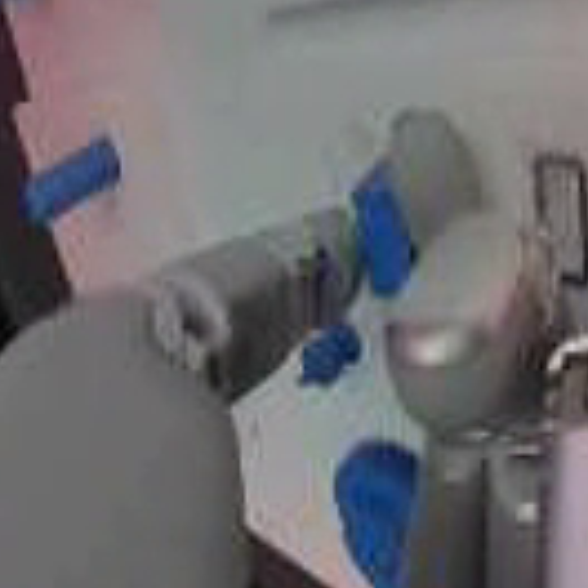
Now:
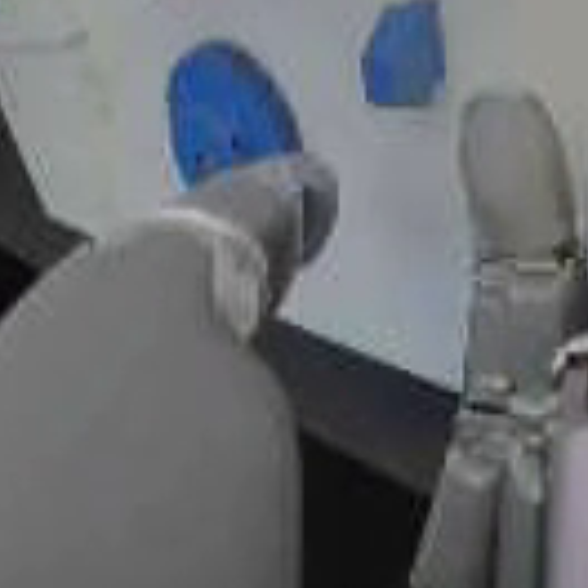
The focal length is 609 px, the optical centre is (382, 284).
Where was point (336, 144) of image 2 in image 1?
hidden
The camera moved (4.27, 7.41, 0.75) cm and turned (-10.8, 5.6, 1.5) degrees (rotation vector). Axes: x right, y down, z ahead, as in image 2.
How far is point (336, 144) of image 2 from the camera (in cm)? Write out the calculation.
In image 1: hidden, so can't triangulate
Depth by eye ≈ 19.6 cm
